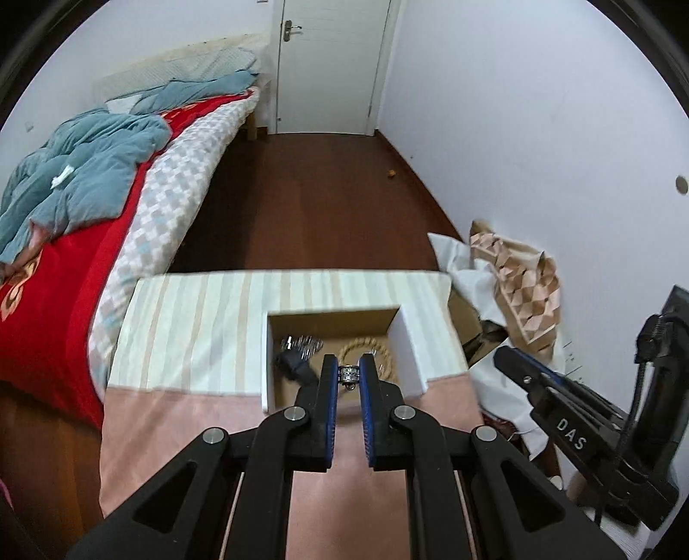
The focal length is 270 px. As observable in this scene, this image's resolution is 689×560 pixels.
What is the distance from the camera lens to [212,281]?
0.417 meters

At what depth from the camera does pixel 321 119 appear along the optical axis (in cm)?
194.2

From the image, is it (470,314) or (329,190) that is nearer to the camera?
(470,314)

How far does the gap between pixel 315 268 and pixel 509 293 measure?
0.743m

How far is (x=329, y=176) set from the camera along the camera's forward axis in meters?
1.544

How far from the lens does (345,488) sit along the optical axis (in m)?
0.258

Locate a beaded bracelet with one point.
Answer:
[366,343]

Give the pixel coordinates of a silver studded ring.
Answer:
[349,374]

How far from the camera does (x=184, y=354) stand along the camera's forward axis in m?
0.330

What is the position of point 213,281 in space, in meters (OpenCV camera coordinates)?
(-0.231, -0.019, 0.417)

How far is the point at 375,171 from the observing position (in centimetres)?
167.3

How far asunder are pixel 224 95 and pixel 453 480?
1.842 m

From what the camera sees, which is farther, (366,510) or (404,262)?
(404,262)

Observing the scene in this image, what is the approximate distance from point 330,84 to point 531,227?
190.1cm

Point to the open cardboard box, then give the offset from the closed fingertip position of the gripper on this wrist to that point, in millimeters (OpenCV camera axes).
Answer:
(409,340), offset (79, 26, 190)

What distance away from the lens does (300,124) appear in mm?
1943

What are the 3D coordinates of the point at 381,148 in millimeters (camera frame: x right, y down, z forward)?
(295, -1206, 1971)

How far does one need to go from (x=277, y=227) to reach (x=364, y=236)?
0.417 m

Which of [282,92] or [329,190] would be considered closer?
[329,190]

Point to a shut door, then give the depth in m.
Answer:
[332, 65], 1.525 m

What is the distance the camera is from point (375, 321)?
14.20 inches
